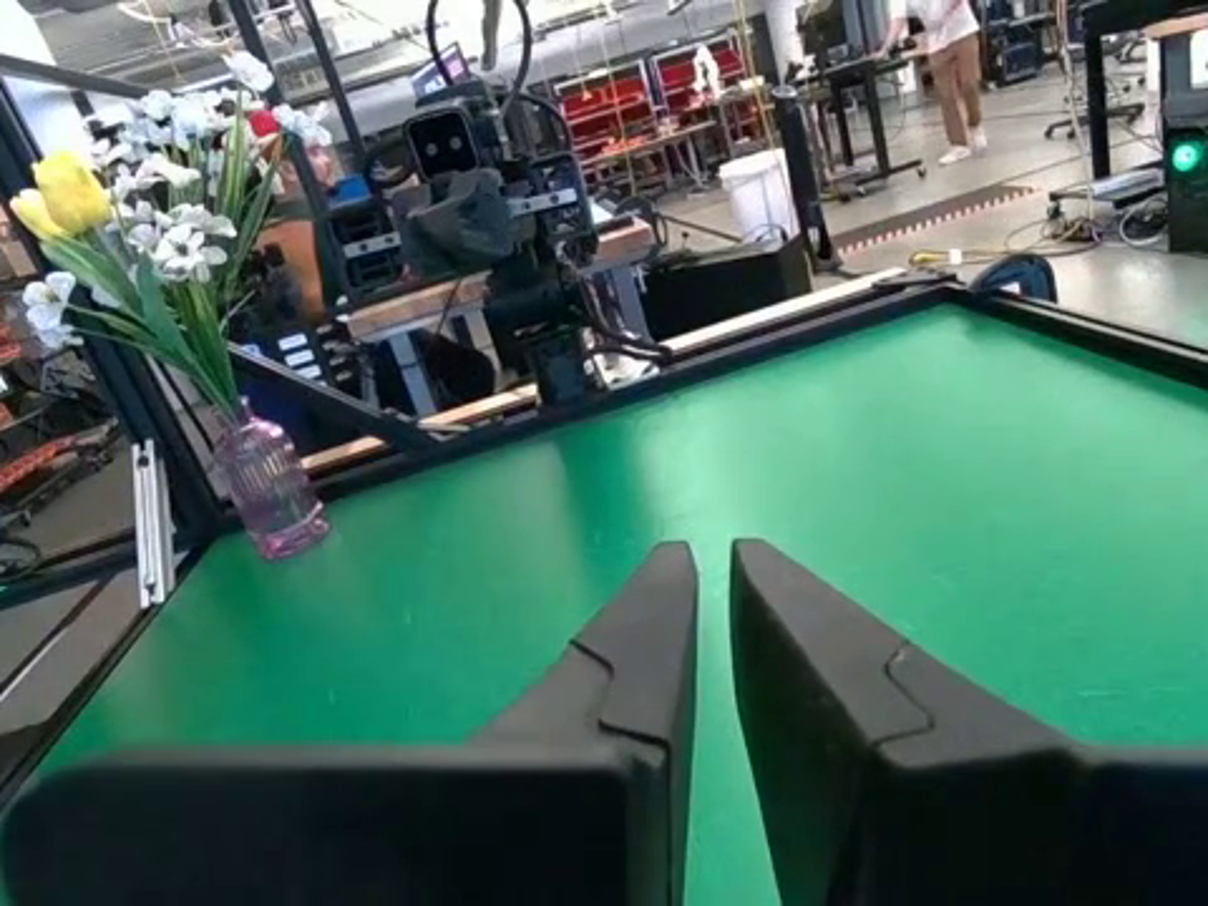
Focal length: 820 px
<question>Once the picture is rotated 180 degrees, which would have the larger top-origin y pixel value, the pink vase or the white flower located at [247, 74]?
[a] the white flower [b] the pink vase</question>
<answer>[a]</answer>
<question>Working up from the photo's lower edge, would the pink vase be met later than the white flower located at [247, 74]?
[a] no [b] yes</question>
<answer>[a]</answer>
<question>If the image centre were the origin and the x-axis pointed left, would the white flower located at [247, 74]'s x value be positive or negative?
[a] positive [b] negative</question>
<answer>[a]</answer>
